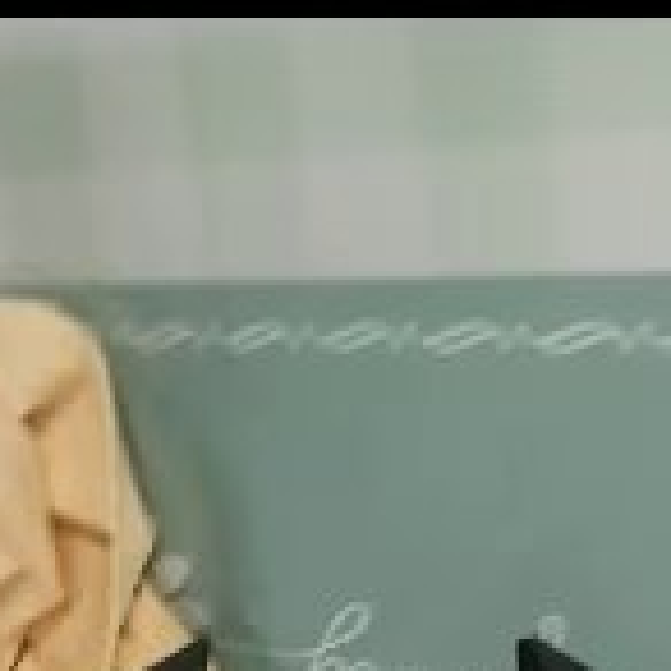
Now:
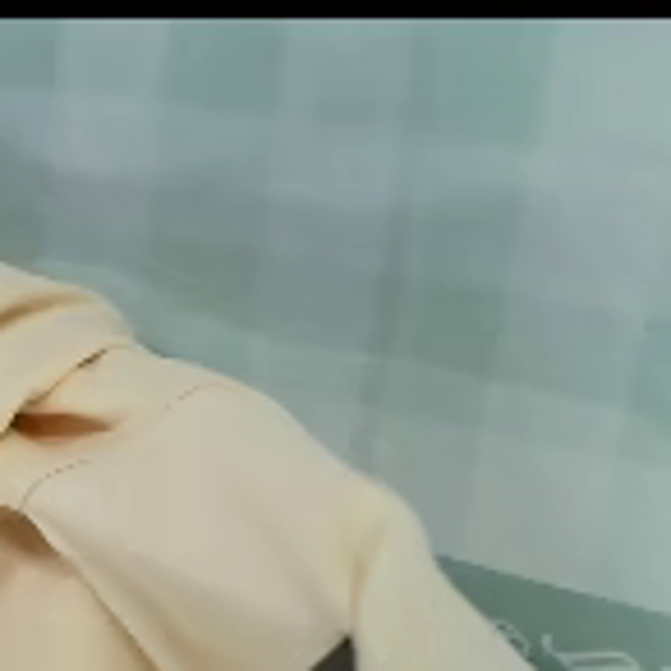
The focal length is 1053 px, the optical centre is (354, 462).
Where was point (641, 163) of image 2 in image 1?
out of view
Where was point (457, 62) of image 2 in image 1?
out of view
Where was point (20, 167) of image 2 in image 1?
out of view
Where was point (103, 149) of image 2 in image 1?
out of view
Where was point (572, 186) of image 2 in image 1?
out of view
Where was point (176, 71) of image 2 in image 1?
out of view
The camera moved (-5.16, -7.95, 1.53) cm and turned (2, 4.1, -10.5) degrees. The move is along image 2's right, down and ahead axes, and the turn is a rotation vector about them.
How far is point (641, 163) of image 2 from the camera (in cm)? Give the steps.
Match in image 1: out of view, so can't triangulate
Estimated depth ≈ 28.1 cm
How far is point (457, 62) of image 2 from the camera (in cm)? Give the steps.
Match in image 1: out of view, so can't triangulate
Estimated depth ≈ 29.3 cm
